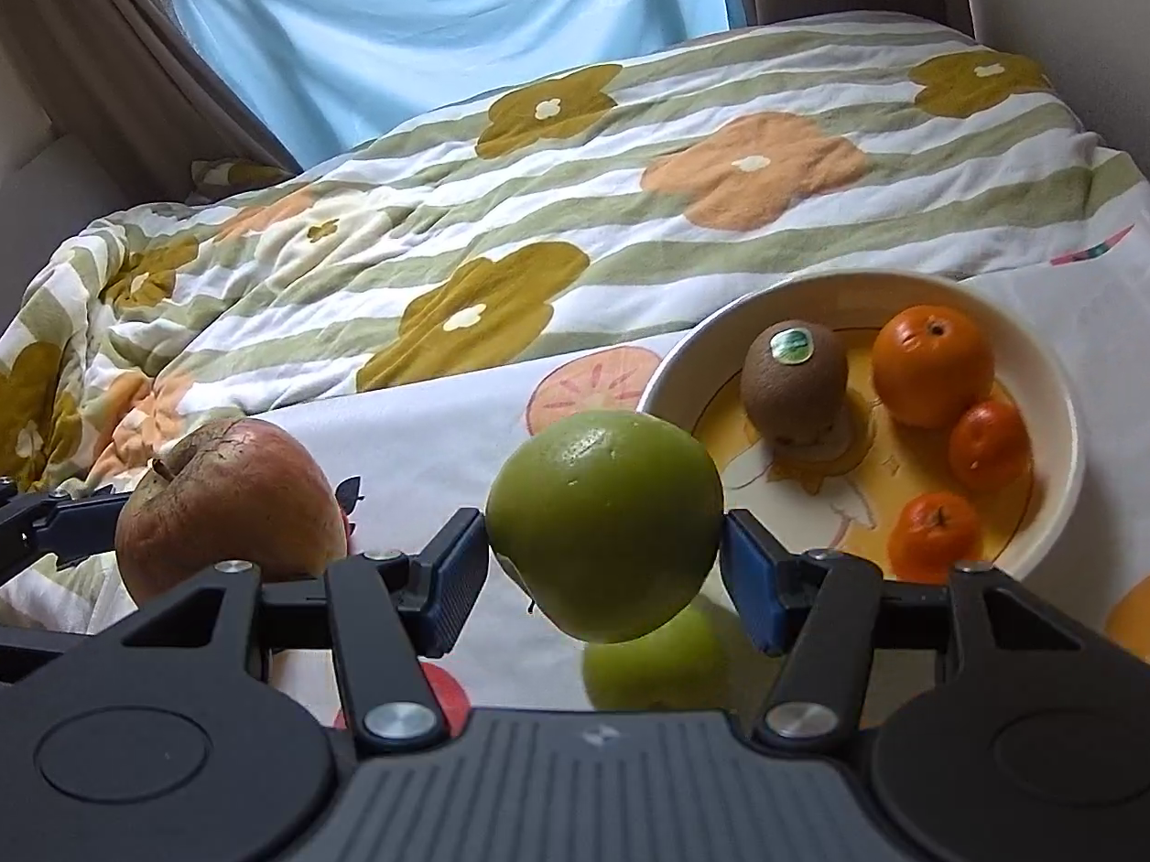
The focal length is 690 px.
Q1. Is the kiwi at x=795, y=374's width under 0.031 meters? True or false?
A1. False

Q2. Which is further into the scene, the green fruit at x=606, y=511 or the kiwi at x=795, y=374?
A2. The kiwi

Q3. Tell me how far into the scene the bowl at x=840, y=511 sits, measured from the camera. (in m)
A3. 0.271 meters

